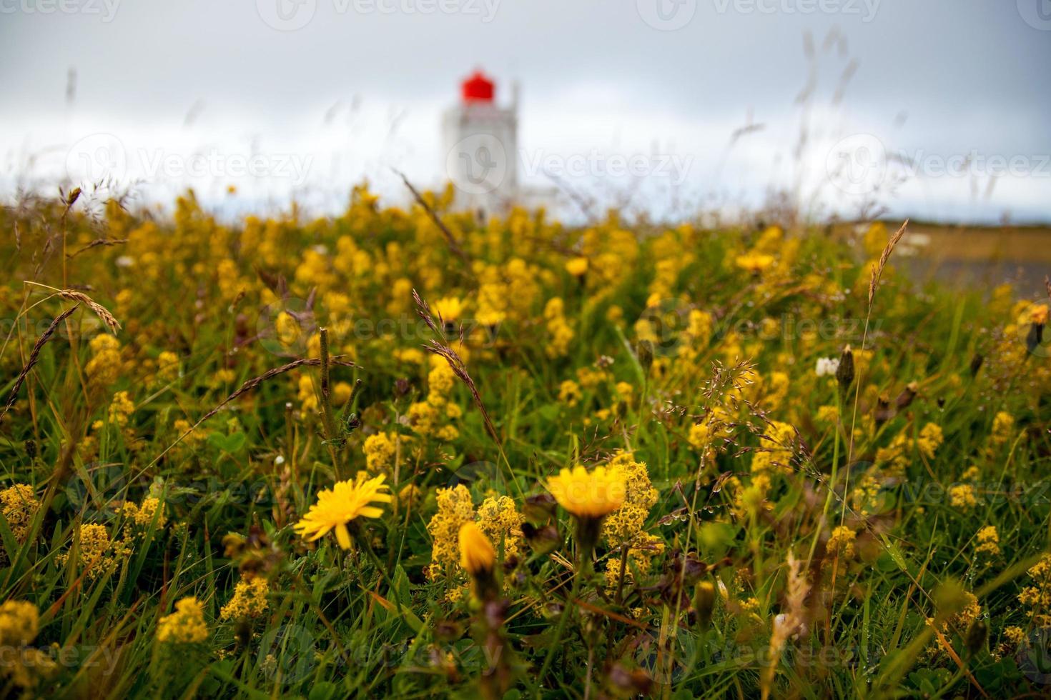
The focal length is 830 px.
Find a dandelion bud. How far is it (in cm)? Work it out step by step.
Pixel: (478, 559)
Edge pixels: (467, 523), (487, 599)
Apparent span = √((487 - 467)² + (599 - 523)²) = 79 px
Physical span ≈ 2.5 cm
Depth = focal length × physical span / apparent span = 830 × 2.5 / 79 = 26.3 cm
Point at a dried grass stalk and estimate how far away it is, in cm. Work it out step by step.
Pixel: (264, 378)
Edge pixels: (180, 438), (342, 355)
Apparent span = √((342 - 180)² + (438 - 355)²) = 182 px
Physical span ≈ 7.2 cm
Depth = focal length × physical span / apparent span = 830 × 7.2 / 182 = 32.8 cm
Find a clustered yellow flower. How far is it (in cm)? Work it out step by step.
Pixel: (462, 513)
Edge pixels: (432, 539), (520, 513)
Apparent span = √((520 - 432)² + (539 - 513)²) = 92 px
Physical span ≈ 3.8 cm
Depth = focal length × physical span / apparent span = 830 × 3.8 / 92 = 34.3 cm
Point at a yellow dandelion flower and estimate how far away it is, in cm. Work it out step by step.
Pixel: (344, 507)
Edge pixels: (299, 534), (386, 476)
Apparent span = √((386 - 299)² + (534 - 476)²) = 105 px
Physical span ≈ 3.8 cm
Depth = focal length × physical span / apparent span = 830 × 3.8 / 105 = 30.0 cm
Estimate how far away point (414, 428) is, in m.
0.45
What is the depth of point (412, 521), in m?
0.42
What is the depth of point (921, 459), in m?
0.51
